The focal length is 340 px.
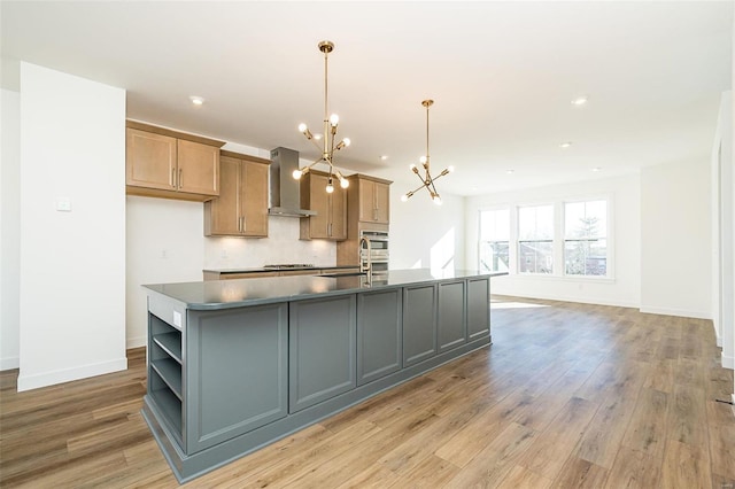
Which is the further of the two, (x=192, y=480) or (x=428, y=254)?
(x=428, y=254)

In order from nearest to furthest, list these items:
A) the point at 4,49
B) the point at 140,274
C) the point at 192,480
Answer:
the point at 192,480
the point at 4,49
the point at 140,274

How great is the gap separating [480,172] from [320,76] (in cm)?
461

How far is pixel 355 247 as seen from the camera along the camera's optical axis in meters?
5.99

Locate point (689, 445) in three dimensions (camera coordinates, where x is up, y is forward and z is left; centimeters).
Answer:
(-123, 207, -196)

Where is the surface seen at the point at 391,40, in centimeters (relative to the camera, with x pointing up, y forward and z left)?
(152, 253, -17)

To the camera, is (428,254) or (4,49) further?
(428,254)

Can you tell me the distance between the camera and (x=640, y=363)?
3.56 meters

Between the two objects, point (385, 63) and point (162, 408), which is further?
point (385, 63)

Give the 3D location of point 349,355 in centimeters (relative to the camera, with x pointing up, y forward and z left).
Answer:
(-84, 259, 14)

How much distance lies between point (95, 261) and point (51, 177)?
811 millimetres

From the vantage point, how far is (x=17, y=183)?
138 inches

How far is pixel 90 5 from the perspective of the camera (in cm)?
220

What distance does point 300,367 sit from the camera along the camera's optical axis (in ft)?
7.39

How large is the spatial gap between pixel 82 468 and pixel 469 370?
117 inches

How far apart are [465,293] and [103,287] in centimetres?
368

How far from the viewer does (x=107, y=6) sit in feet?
7.23

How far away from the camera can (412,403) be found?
2.65 m

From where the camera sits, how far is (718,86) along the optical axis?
3234mm

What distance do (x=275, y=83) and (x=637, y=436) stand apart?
3.91 metres

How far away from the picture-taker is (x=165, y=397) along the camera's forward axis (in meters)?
2.40

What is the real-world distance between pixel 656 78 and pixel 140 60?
14.8ft

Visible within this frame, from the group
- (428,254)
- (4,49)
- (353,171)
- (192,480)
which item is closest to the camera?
(192,480)
